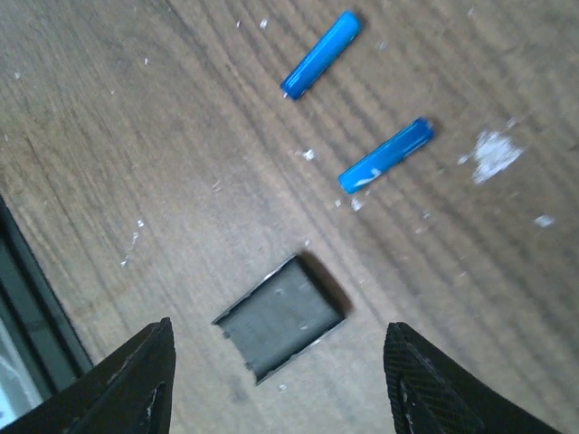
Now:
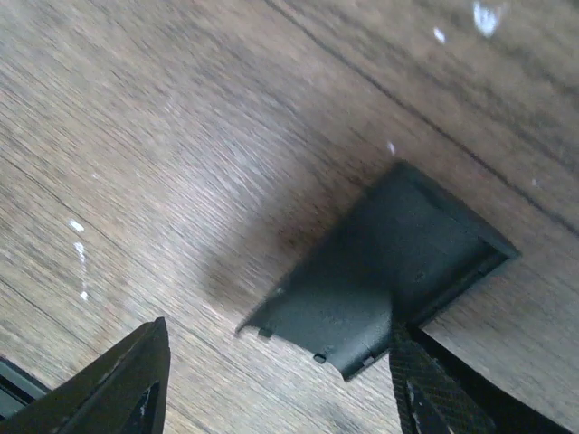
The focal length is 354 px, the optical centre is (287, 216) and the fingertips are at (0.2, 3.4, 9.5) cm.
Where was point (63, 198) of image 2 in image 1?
[140, 206]
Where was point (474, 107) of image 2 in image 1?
[344, 239]
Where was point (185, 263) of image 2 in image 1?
[189, 264]
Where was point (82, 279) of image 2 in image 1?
[127, 253]
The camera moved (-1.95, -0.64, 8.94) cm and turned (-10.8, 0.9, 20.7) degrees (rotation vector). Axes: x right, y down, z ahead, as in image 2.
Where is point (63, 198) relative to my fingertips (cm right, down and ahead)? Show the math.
Same point in image 1: (140, 206)
Lens distortion: small
Corrected for the turn = (140, 206) rotated by (10.8, -0.9, -20.7) degrees = (126, 194)
Disparity in x = 126 - 63 = 63 px
Pixels from centre = 126 - 287 = -161 px
Depth = (focal length · move right - pixels from centre · move ahead) / disparity = (354 · (-1.95) - (-161) · 8.94) / 63 = (-690.3 - (-1439.34)) / 63 = 749.04 / 63 = 11.9 cm
Right of the camera = (x - centre x) · depth / focal length = (63 - 287) · 11.9 / 354 = -7.5 cm
Down from the camera = (y - centre y) · depth / focal length = (198 - 216) · 11.9 / 354 = -0.6 cm
From the fingertips = (right, down, depth) - fingertips = (-7.5, -0.6, 11.9) - (0.2, 3.4, 9.5) = (-7.7, -4.0, 2.4) cm
Would the fingertips close on that exact spot? no
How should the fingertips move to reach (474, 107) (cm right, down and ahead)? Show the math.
Same point in image 1: (344, 239)
Lens distortion: small
Corrected for the turn = (344, 239) rotated by (10.8, -0.9, -20.7) degrees = (331, 153)
Disparity in x = 331 - 474 = -143 px
Pixels from centre = 331 - 287 = 44 px
Depth = (focal length · move right - pixels from centre · move ahead) / disparity = (354 · (-1.95) - 44 · 8.94) / (-143) = (-690.3 - 393.36) / (-143) = -1083.66 / (-143) = 7.6 cm
Right of the camera = (x - centre x) · depth / focal length = (474 - 287) · 7.6 / 354 = 4.0 cm
Down from the camera = (y - centre y) · depth / focal length = (107 - 216) · 7.6 / 354 = -2.3 cm
From the fingertips = (right, down, depth) - fingertips = (4.0, -2.3, 7.6) - (0.2, 3.4, 9.5) = (3.8, -5.7, -1.9) cm
Would the fingertips close on that exact spot? no
